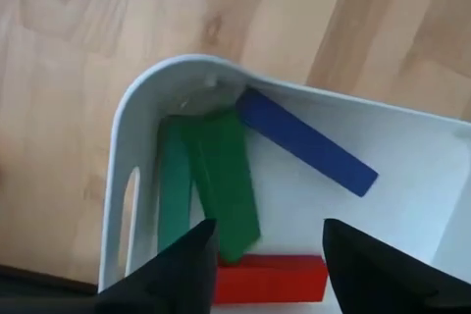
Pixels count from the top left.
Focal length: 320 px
<question>How long is the blue bar near (306, 142) please? A rough figure will do. Reply in plain English.</question>
<answer>close to 8 centimeters</answer>
<question>Determine whether the blue bar near (306, 142) or the red bar near (270, 280) is closer to the camera. Reply in plain English.</question>
<answer>Pretty sure it's the blue bar.</answer>
